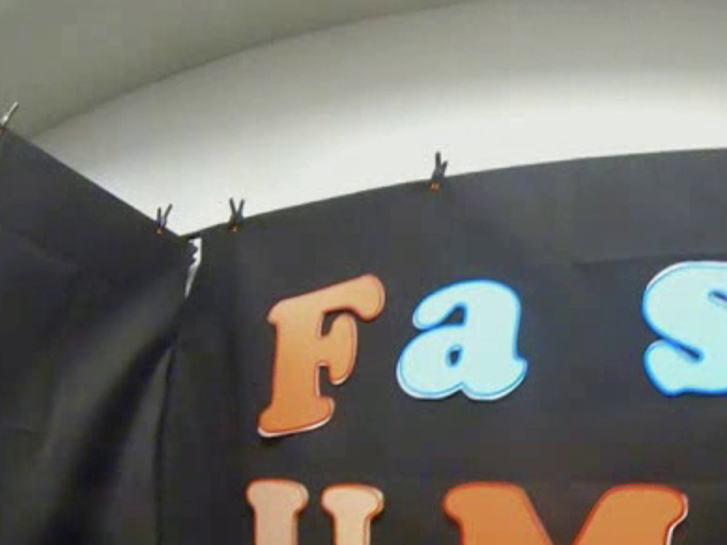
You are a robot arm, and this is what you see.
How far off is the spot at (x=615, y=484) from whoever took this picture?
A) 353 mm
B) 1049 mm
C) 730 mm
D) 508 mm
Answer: C
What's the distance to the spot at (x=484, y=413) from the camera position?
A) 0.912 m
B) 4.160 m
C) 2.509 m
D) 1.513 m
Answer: A
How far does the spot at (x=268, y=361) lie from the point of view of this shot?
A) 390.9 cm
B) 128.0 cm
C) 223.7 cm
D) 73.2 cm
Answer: B
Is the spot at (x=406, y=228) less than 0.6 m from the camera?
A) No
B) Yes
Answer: A
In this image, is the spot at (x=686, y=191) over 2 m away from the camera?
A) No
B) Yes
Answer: A
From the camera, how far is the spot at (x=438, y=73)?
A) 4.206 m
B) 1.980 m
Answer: B
